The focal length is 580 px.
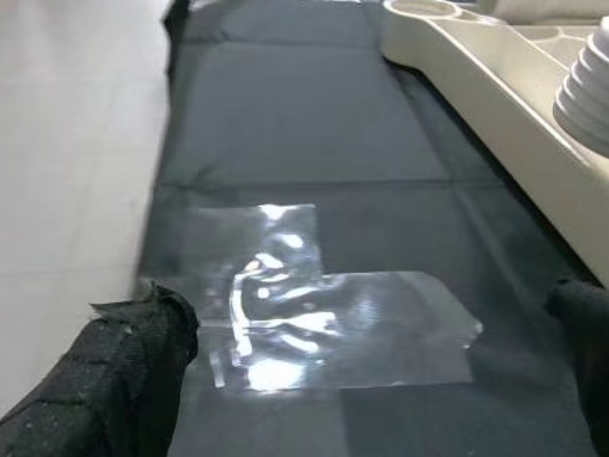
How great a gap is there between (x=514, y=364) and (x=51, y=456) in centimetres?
16.2

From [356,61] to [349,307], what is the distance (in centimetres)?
25.3

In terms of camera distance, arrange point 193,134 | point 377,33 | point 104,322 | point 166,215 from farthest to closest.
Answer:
point 377,33, point 193,134, point 166,215, point 104,322

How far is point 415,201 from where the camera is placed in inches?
10.51

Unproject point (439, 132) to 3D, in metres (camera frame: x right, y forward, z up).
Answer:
(0.078, 0.327, 0.055)

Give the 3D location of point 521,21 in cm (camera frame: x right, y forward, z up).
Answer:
(14.8, 38.7, 14.1)

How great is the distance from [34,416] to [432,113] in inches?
12.49

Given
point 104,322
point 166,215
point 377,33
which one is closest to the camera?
point 104,322

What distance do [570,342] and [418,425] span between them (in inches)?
3.21

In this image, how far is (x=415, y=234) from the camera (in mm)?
246

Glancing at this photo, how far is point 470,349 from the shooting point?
191 millimetres

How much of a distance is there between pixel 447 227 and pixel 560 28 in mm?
217

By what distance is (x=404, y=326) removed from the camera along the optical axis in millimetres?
200

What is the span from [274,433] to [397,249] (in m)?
0.101

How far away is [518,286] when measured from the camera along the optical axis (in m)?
0.219

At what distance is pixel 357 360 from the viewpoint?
0.611ft

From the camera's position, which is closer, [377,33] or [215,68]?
[215,68]

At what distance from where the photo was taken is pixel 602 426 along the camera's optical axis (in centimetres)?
8.3

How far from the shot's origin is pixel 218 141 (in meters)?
0.310

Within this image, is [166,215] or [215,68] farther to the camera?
[215,68]

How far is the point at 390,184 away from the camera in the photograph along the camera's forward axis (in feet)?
0.916

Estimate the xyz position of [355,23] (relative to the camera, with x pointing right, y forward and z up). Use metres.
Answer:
(0.042, 0.480, 0.170)

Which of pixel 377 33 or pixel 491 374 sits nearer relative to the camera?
pixel 491 374
